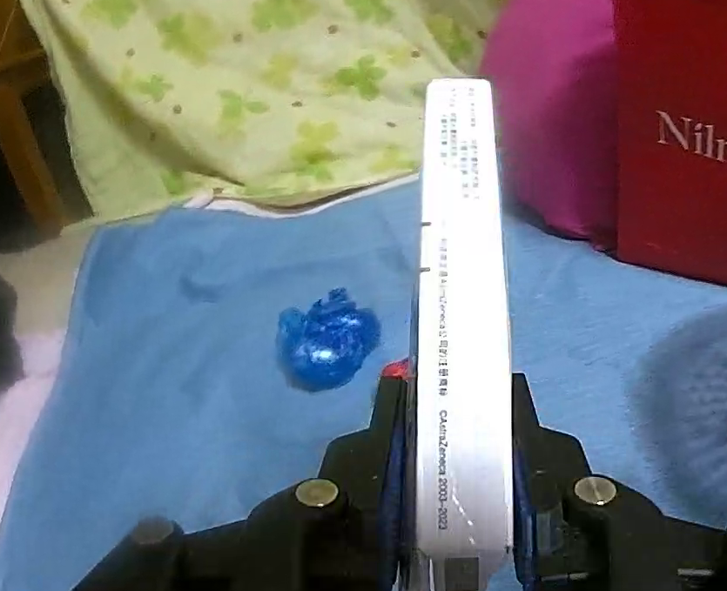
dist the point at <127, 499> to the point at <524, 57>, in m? 0.687
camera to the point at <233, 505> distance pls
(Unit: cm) 43.5
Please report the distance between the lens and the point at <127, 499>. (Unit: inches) 18.4
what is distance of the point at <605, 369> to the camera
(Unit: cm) 43.2
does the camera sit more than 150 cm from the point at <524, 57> No.
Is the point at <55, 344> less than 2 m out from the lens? Yes.
